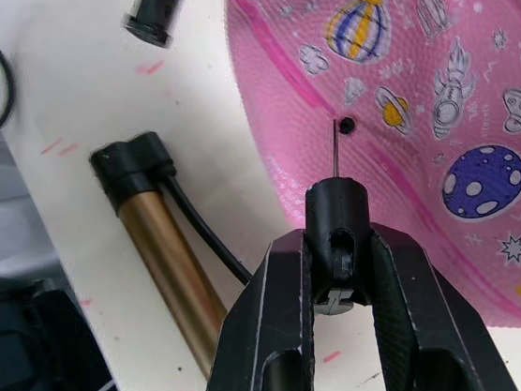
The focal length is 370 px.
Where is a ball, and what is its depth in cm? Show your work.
Location: (487, 161)
Opposite edges: (467, 151), (497, 211)
Apparent span = √((497 - 467)² + (211 - 151)²) = 67 px
Actual span ≈ 2.1 cm
Depth = focal length · actual span / apparent span = 370 · 2.1 / 67 = 11.6 cm
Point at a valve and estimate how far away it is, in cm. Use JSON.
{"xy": [347, 124], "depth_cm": 12.9}
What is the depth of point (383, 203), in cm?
13.2
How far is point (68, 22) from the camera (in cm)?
27.6
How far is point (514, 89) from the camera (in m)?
0.100
